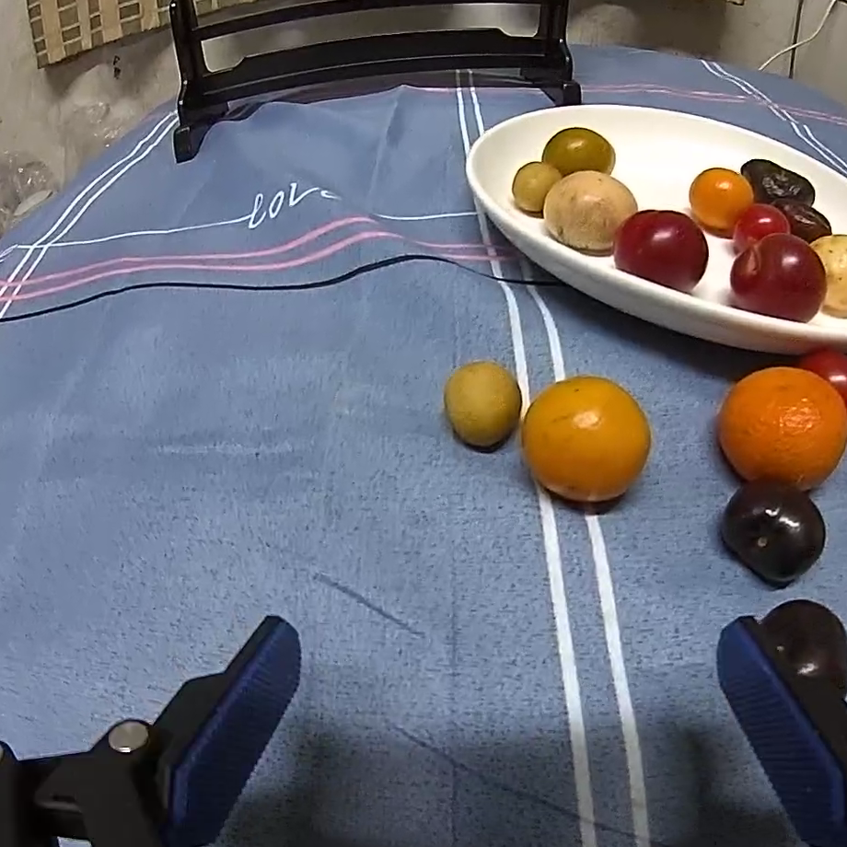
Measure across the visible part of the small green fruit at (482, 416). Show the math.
Real size ≈ 2.8 cm
Opposite edges: (482, 361), (482, 450)
Apparent size = 450 − 361 = 89 px
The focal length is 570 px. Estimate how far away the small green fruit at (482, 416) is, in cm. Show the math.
Depth = focal length × real size ÷ apparent size = 570 × 2.8 ÷ 89 = 17.9 cm
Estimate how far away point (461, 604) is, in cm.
15.0
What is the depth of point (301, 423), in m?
0.186
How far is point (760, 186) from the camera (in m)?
0.287
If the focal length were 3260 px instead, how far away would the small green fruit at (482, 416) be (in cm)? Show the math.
Depth = focal length × real size ÷ apparent size = 3260 × 2.8 ÷ 89 = 102.6 cm
